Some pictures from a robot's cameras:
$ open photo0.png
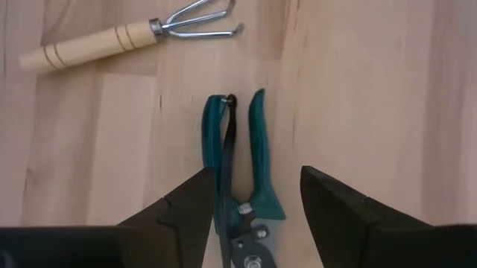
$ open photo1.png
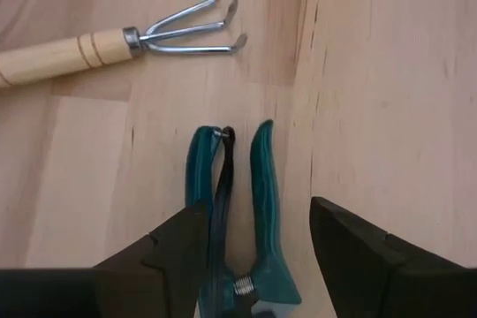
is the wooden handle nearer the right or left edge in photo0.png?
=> left
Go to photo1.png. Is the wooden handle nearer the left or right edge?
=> left
